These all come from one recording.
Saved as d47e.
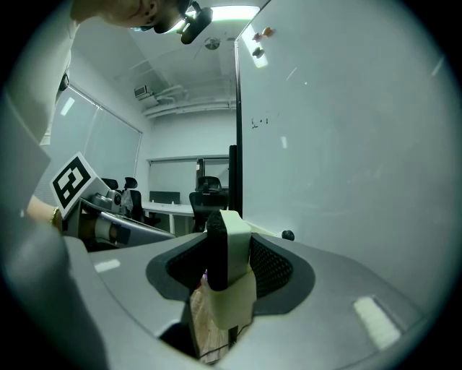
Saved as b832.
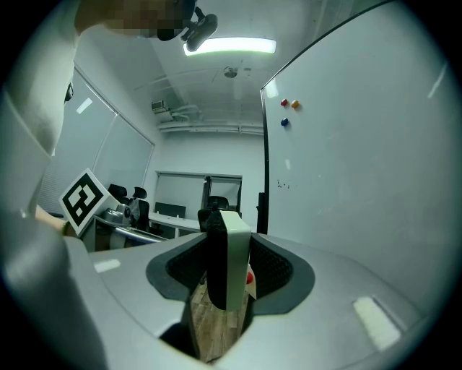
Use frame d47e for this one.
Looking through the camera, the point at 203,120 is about 2187 mm away.
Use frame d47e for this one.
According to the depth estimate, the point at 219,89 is 2015 mm from the camera.
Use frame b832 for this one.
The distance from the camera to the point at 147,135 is 2004 mm.
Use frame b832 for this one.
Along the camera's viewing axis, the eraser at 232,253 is 90 mm out.
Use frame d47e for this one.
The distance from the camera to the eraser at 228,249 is 89 mm.
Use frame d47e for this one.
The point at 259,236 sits 94 mm from the camera.
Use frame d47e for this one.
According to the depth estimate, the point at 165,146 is 2185 mm from the camera.
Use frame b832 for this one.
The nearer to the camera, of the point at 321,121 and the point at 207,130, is the point at 321,121.
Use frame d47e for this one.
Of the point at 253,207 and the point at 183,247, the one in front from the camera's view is the point at 183,247.
